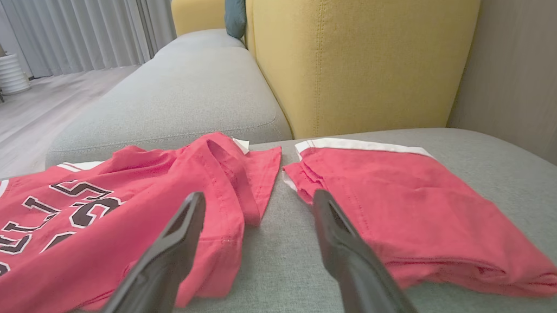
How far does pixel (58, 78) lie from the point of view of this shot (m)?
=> 3.001 m
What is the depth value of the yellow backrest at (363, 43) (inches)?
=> 18.5 in
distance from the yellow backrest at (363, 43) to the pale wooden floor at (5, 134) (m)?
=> 2.178 m
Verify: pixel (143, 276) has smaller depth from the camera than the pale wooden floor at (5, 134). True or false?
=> true
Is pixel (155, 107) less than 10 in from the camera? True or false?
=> false
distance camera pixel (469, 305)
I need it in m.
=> 0.176 m
